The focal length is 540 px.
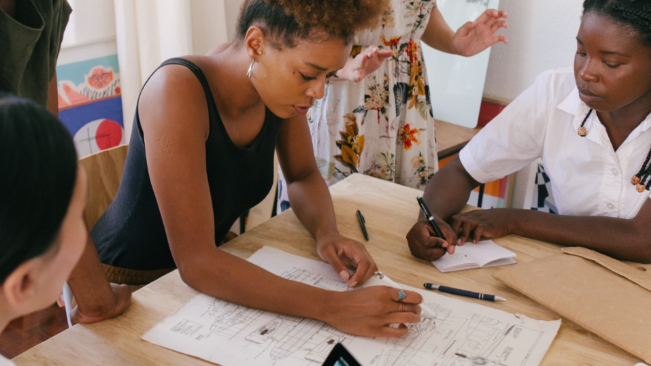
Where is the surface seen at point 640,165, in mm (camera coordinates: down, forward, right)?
(-43, 1321, 772)

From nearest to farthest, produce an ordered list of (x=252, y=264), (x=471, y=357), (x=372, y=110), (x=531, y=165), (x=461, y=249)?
(x=471, y=357), (x=252, y=264), (x=461, y=249), (x=372, y=110), (x=531, y=165)

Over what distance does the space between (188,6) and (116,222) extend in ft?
4.00

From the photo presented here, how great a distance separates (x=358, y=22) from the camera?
3.55 ft

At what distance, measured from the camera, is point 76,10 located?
198 cm

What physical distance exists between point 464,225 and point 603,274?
1.04ft

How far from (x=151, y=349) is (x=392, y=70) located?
1.26m

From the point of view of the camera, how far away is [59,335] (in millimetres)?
875

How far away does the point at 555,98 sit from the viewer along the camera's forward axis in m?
1.42

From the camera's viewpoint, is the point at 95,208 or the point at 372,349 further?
the point at 95,208

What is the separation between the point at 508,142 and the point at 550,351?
27.9 inches

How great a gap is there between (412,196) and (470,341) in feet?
2.02

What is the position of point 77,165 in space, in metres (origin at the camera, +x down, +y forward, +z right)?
(-0.02, 0.54, -0.25)

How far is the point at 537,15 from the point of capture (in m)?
2.48

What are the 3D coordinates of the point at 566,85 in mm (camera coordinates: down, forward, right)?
(-256, 1414, 632)

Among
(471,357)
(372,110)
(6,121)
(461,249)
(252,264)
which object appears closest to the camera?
(6,121)

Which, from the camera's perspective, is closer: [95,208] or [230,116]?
[230,116]

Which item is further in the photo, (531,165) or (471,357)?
(531,165)

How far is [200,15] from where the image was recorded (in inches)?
94.4

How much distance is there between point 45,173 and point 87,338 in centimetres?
49

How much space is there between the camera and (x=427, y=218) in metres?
1.26

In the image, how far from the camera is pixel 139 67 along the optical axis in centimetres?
216

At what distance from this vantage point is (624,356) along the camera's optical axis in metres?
0.91
